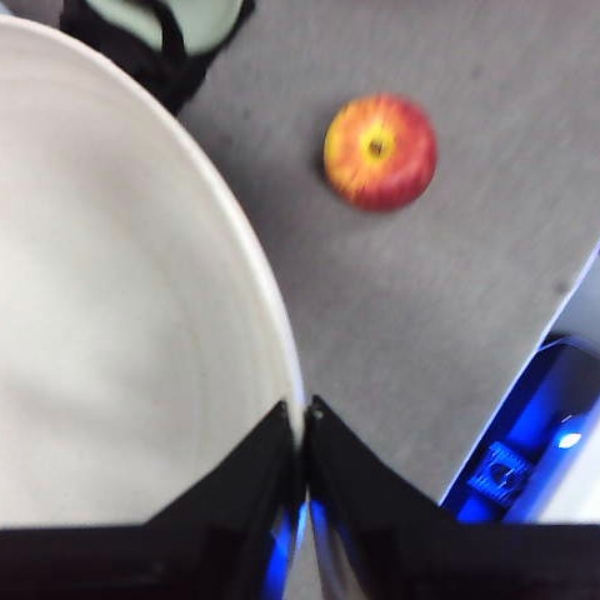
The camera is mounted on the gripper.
Input: I'm curious how wide the apple is. Use centimetres. A rough figure will do.
Output: 7 cm
Input: What's the camera depth reading for the apple? Use centimetres. A rough figure will do.
Output: 37 cm
